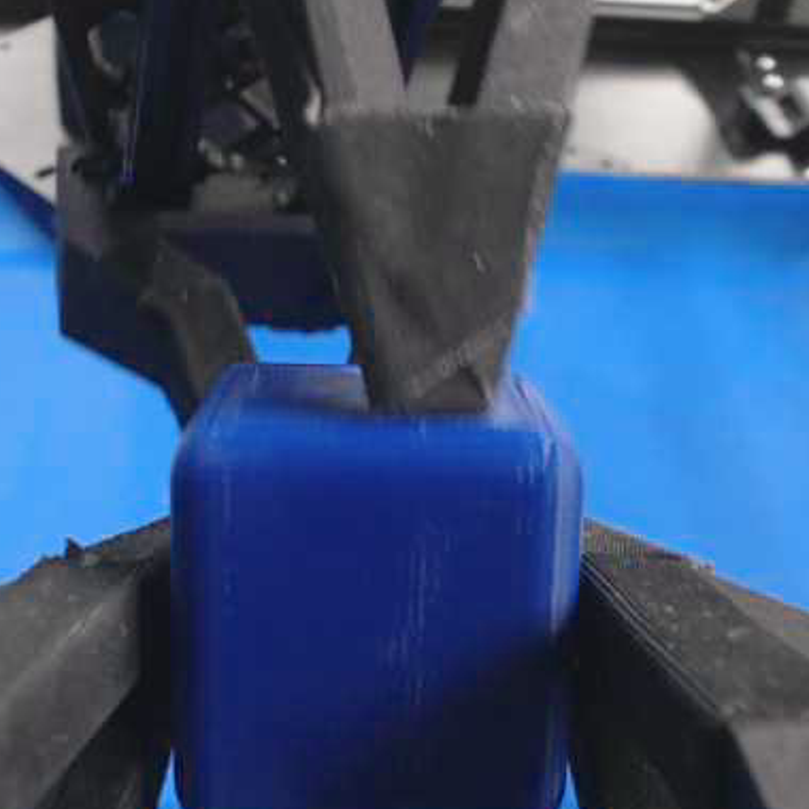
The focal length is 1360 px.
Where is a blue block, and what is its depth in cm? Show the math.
Pixel: (377, 565)
Endpoints: (174, 594), (576, 599)
Apparent size = sqrt((576 - 174)**2 + (599 - 594)**2) = 402 px
True size ~ 3.9 cm
Distance = focal length * true size / apparent size = 1360 * 3.9 / 402 = 13.2 cm
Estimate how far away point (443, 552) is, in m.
0.125
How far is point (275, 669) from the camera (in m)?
0.129
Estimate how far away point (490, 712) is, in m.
0.129
